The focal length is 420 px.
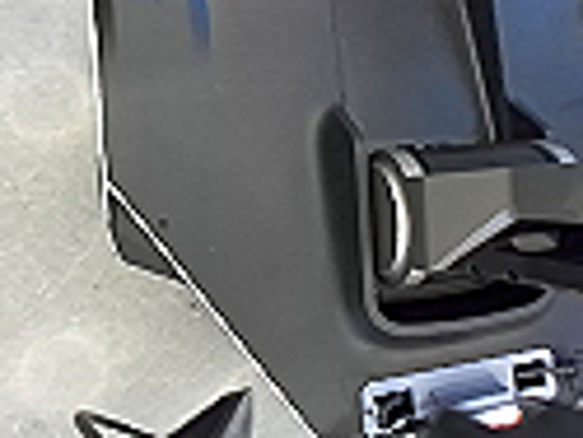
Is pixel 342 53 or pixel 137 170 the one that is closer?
pixel 137 170

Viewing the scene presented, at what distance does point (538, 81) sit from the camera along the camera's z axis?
0.470 meters

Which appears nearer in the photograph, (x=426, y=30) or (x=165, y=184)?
(x=165, y=184)

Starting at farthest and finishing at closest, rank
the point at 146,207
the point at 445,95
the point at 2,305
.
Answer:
the point at 2,305 > the point at 445,95 > the point at 146,207

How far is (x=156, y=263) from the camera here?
423 mm

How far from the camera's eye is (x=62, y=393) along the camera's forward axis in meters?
0.670

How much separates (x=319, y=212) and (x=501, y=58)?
279mm

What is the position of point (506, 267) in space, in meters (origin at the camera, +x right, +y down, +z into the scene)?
(0.140, 0.032, 0.269)

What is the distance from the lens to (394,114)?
1.517 feet

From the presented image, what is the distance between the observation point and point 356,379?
0.399 meters

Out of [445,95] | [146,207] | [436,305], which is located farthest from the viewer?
[445,95]

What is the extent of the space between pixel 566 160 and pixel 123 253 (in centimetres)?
42.2

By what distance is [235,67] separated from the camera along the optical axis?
40.3cm

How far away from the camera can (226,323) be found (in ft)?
1.249

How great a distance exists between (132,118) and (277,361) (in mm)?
255

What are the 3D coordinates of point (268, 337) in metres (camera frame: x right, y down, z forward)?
(-0.021, 0.109, 0.387)

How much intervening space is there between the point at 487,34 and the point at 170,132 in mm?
370

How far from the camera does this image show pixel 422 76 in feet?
1.561

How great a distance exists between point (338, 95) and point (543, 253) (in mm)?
242

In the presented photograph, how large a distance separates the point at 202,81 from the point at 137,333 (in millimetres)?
464

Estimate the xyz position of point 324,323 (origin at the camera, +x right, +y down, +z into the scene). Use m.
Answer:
(0.031, 0.098, 0.395)

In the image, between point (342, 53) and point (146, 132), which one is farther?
point (342, 53)

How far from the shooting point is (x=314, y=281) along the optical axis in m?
0.396
